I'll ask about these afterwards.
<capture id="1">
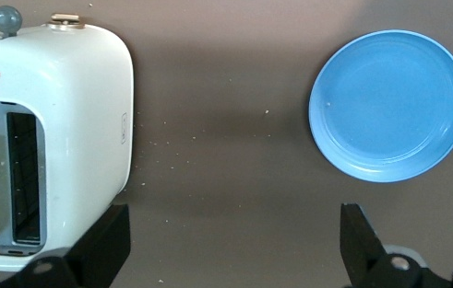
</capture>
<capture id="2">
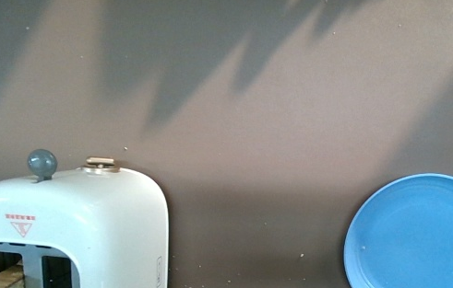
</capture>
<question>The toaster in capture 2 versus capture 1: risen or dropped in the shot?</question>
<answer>Dropped</answer>
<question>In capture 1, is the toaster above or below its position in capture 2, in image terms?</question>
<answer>Above</answer>
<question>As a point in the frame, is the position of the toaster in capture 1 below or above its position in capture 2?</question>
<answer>Above</answer>
